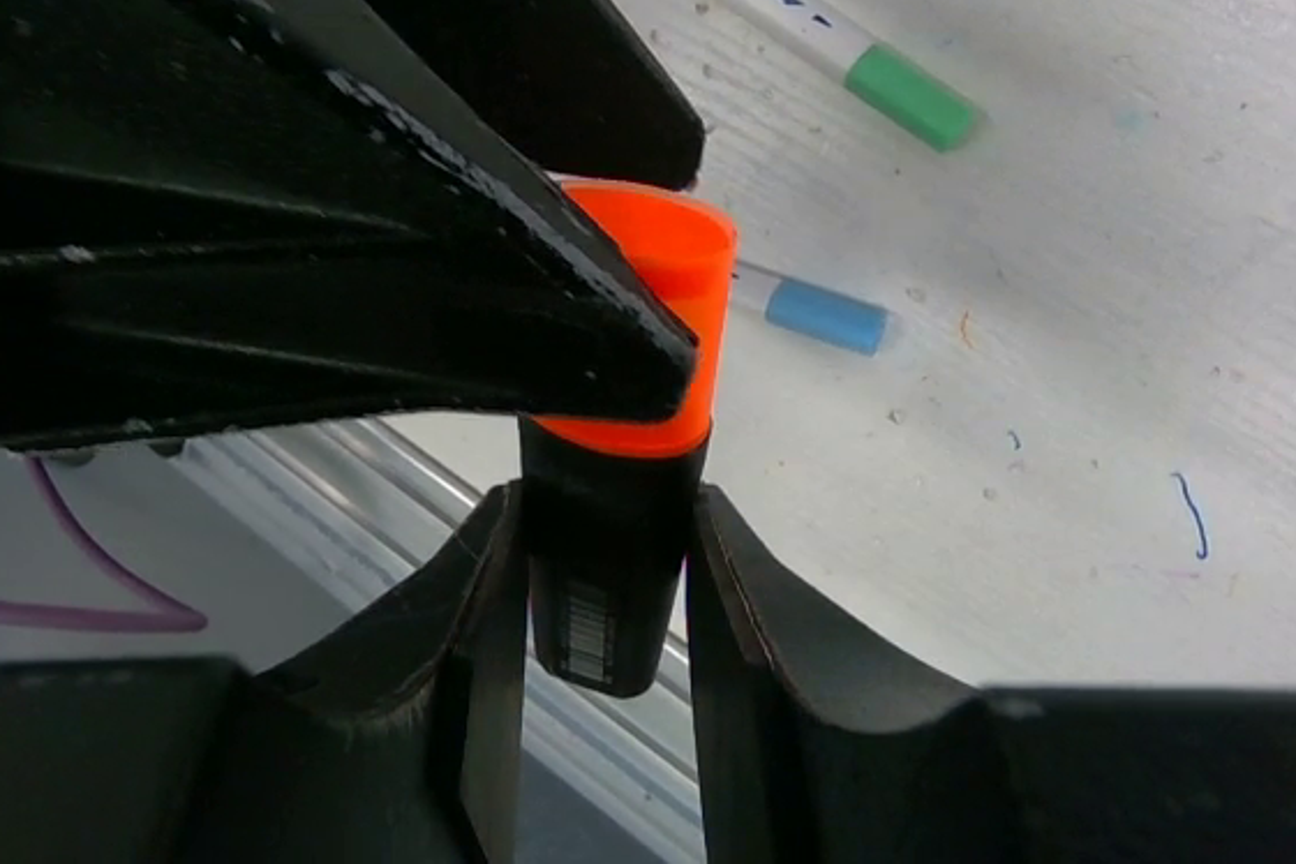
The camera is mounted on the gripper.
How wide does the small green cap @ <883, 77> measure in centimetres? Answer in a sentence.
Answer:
The span of the small green cap @ <883, 77> from edge to edge is 1.3 cm.
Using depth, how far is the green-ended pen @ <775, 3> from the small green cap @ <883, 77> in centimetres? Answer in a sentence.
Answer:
The real-world distance between the green-ended pen @ <775, 3> and the small green cap @ <883, 77> is approximately 3.3 cm.
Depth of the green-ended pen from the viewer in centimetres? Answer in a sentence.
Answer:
The camera is separated from the green-ended pen by 22.6 cm.
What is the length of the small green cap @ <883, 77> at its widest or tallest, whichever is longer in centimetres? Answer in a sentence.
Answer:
The actual length of the small green cap @ <883, 77> is close to 3.1 cm.
